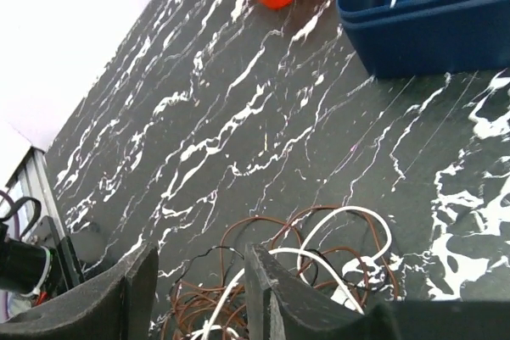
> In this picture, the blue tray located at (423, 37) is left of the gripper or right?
right
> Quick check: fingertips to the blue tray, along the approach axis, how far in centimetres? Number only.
13.1
